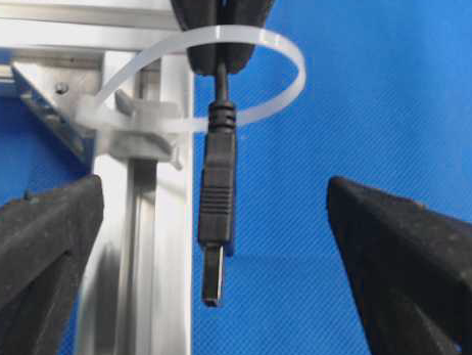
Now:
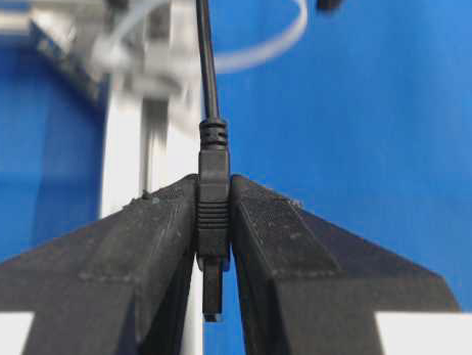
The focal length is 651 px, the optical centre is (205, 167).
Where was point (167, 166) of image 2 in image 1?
[154, 230]
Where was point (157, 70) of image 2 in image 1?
[146, 127]
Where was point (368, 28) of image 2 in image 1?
[371, 81]
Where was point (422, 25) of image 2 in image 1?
[427, 78]
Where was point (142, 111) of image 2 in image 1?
[128, 171]
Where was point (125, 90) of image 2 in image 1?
[110, 148]
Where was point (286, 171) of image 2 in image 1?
[283, 234]
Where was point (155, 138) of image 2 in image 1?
[143, 203]
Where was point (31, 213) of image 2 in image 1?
hidden
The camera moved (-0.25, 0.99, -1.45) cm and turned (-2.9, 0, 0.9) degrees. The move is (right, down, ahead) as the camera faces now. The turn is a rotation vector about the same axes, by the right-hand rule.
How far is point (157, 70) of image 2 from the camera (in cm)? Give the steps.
Match in image 1: (146, 127)
Lens distortion: small
Corrected for the turn = (146, 127) rotated by (2.9, 0, -0.9) degrees = (145, 95)
Parallax in y = 95 - 70 = 25 px
Pixels from centre = 95 - 167 = -72 px
Depth = (focal length · move down - pixels from centre · move ahead) / parallax = (651 · 0.99 - (-72) · (-1.45)) / 25 = (644.49 - 104.4) / 25 = 540.09 / 25 = 21.6 cm
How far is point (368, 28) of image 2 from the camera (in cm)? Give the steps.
Match in image 1: (371, 81)
Lens distortion: small
Corrected for the turn = (371, 81) rotated by (2.9, 0, -0.9) degrees = (371, 45)
Parallax in y = 45 - 28 = 17 px
Pixels from centre = 45 - 167 = -122 px
Depth = (focal length · move down - pixels from centre · move ahead) / parallax = (651 · 0.99 - (-122) · (-1.45)) / 17 = (644.49 - 176.9) / 17 = 467.59 / 17 = 27.5 cm
